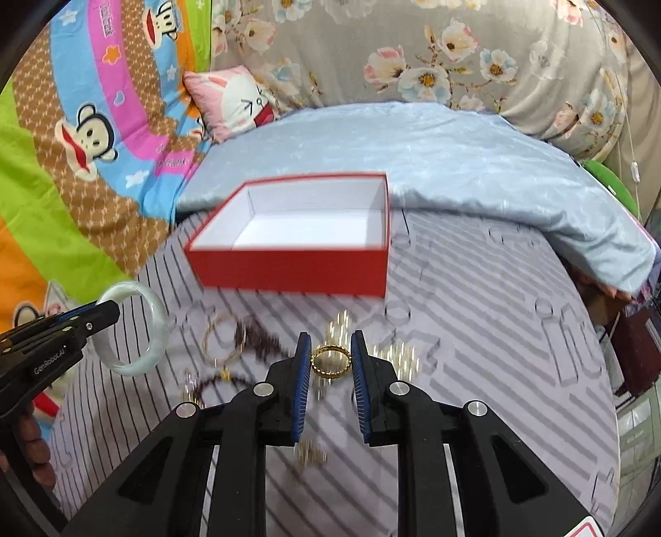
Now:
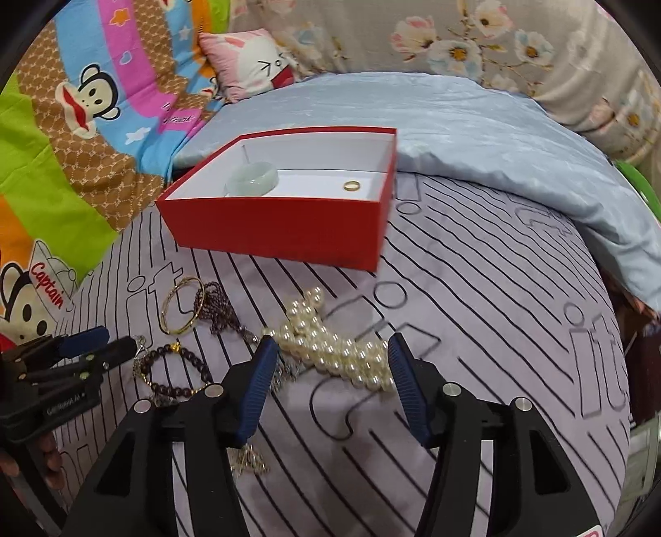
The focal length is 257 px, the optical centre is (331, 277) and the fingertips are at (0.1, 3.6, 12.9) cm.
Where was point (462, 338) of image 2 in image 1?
[457, 336]
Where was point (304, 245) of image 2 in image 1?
[324, 282]
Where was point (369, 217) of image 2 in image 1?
[377, 258]
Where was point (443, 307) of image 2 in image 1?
[440, 314]
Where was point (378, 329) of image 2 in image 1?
[393, 337]
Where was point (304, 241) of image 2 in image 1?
[323, 278]
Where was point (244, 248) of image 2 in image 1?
[270, 286]
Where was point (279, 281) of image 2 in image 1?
[307, 312]
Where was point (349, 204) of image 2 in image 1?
[360, 249]
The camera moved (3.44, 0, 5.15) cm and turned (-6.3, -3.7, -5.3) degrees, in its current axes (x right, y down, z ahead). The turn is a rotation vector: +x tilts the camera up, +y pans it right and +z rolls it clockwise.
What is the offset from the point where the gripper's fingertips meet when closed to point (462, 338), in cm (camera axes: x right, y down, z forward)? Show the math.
Match in image 1: (457, 336)
Lens distortion: too large to triangulate
Depth by eye: about 15.9 cm
Right of the camera: about 9.1 cm
Down from the camera: about 4.2 cm
From the fingertips = (right, down, depth) - fingertips = (9.1, 4.2, 15.9) - (0.1, 3.6, 12.9) = (9.0, 0.6, 3.0) cm
Would the fingertips close on that exact spot? no
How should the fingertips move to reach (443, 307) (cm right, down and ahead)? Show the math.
Match in image 1: (440, 314)
Lens distortion: small
Corrected for the turn = (440, 314) rotated by (6.3, 3.7, 5.3) degrees = (456, 297)
Disparity in x = 456 - 443 = 13 px
Pixels from centre = 456 - 331 = 125 px
Depth = (focal length * move right - pixels from centre * move ahead) / disparity = (257 * 3.44 - 125 * 5.15) / 13 = (884.08 - 643.75) / 13 = 240.33 / 13 = 18.5 cm
Right of the camera: about 8.7 cm
Down from the camera: about 2.3 cm
From the fingertips = (right, down, depth) - fingertips = (8.7, 2.3, 18.5) - (0.1, 3.6, 12.9) = (8.6, -1.3, 5.6) cm
Would the fingertips close on that exact spot? no
